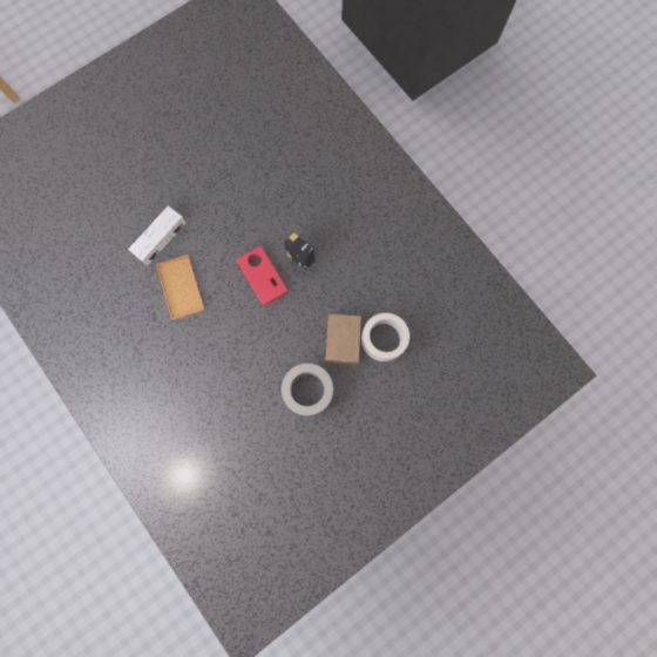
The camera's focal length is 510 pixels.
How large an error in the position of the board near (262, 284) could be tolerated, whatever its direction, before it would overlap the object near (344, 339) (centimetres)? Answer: 11
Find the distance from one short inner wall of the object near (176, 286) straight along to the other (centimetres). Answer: 14
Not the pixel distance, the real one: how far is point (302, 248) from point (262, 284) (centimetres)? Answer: 13
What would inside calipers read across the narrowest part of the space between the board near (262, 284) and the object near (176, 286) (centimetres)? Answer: 11
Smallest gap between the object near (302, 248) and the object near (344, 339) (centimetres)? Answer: 13
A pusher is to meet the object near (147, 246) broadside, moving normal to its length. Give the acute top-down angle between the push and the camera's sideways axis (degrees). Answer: 36
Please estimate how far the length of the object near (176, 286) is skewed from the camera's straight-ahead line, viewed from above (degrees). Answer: 21
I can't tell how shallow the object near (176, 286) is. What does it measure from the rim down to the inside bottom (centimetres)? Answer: 1
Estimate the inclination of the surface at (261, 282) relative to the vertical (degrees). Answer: 90
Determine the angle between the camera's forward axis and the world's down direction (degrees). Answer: 11
